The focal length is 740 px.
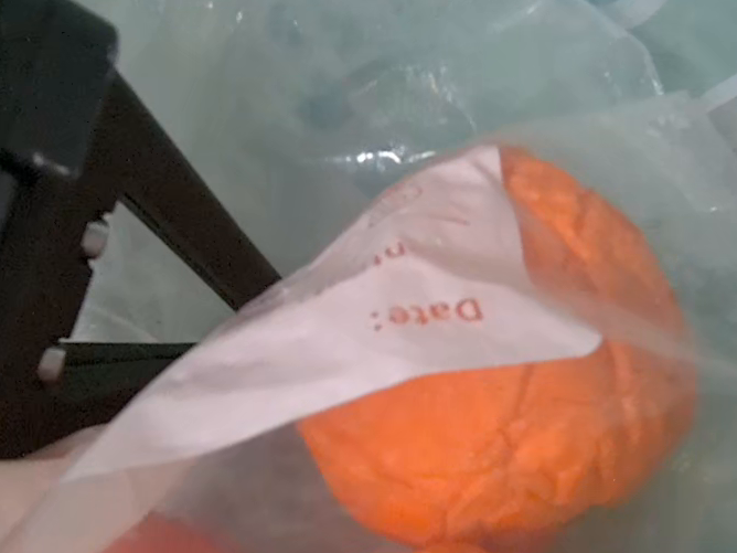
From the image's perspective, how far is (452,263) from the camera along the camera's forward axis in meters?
0.109

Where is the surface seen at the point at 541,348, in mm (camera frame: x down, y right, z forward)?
(10, 24, 102)

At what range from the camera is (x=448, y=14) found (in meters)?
0.211

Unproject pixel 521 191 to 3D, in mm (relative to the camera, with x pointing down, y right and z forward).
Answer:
(-12, 24, 119)

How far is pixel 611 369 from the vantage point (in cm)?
10.4

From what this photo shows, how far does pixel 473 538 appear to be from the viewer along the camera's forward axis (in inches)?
4.09

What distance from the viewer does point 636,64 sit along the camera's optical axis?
0.614ft

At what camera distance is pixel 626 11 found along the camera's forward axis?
0.639 ft

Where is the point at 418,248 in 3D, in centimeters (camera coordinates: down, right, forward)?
(-0.3, 0.8, 11.1)

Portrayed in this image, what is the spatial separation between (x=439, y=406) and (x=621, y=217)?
0.143ft

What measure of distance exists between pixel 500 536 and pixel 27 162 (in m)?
0.078

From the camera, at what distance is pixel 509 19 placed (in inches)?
8.04

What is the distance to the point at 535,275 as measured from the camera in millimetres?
109

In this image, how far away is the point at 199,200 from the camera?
0.447ft
